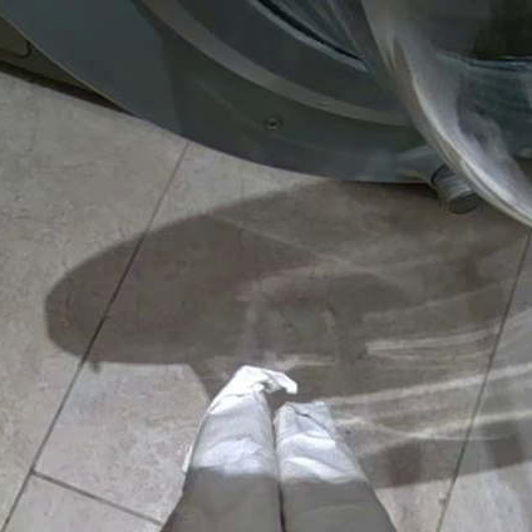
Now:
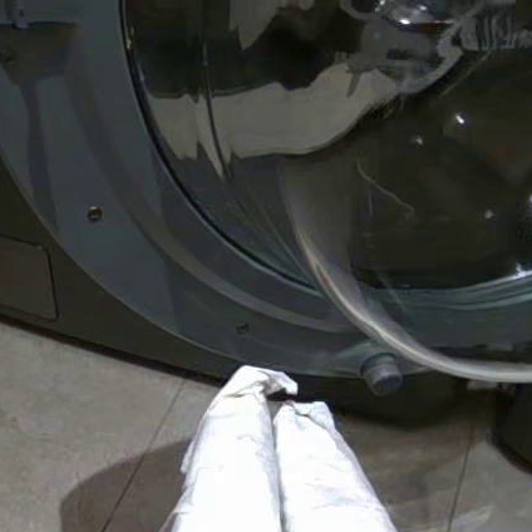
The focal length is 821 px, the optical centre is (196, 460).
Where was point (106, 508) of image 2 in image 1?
[98, 305]
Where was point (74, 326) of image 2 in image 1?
[52, 65]
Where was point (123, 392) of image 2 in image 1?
[116, 152]
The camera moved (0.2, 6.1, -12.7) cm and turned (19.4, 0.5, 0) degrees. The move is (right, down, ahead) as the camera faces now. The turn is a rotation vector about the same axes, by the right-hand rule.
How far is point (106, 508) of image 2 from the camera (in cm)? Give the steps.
Same point in image 1: (98, 305)
Lens distortion: small
Without the rotation = (98, 305) rotated by (-19.4, -0.5, 0) degrees = (91, 586)
Shift in y = 586 − 508 = 78 px
Pixels from centre = 586 − 460 = 126 px
Depth = (focal length × move down − pixels from centre × move ahead) / shift = (821 × 6.1 − 126 × (-12.7)) / 78 = (5008.1 − (-1600.2)) / 78 = 6608.3 / 78 = 84.7 cm
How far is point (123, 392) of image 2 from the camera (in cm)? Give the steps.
Same point in image 1: (116, 152)
Lens distortion: small
Without the rotation = (116, 152) rotated by (-19.4, -0.5, 0) degrees = (114, 443)
Shift in y = 443 − 392 = 51 px
Pixels from centre = 443 − 460 = -17 px
Depth = (focal length × move down − pixels from centre × move ahead) / shift = (821 × 6.1 − (-17) × (-12.7)) / 51 = (5008.1 − 215.9) / 51 = 4792.2 / 51 = 94.0 cm
